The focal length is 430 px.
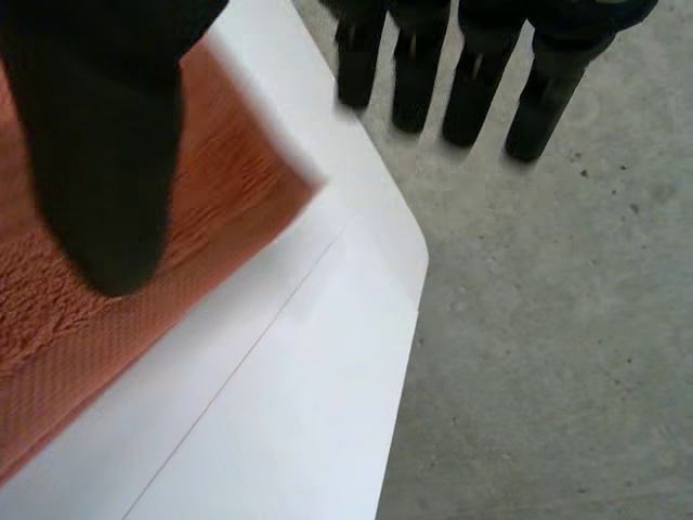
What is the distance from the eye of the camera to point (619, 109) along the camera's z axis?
1.543ft

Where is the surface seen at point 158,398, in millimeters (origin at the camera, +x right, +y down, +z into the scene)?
(-71, 54, 163)

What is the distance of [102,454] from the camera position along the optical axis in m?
0.139

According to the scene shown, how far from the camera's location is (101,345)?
15.2 centimetres

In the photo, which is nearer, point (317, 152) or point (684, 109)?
point (317, 152)

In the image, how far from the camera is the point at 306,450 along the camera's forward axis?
0.725 feet

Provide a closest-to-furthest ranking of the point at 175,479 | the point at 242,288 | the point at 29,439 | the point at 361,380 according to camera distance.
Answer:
the point at 29,439 → the point at 175,479 → the point at 242,288 → the point at 361,380

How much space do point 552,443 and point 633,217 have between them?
15.63 inches

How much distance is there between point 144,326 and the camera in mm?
168

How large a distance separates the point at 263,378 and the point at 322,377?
51 millimetres

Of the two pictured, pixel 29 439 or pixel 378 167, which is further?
pixel 378 167

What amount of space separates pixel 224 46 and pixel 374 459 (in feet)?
1.013

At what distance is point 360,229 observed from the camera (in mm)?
397

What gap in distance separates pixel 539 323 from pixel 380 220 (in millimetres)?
315

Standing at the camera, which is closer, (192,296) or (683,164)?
(192,296)

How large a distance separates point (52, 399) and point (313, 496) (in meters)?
0.133

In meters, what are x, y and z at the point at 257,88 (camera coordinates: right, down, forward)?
(-0.067, -0.132, 0.335)

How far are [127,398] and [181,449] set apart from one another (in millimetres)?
30

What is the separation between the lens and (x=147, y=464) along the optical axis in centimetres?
15.0

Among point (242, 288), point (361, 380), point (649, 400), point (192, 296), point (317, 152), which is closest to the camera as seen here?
point (192, 296)

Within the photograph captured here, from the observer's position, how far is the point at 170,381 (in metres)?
0.170

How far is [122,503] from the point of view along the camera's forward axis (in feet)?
0.455

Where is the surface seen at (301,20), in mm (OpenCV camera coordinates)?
(-50, -288, 517)
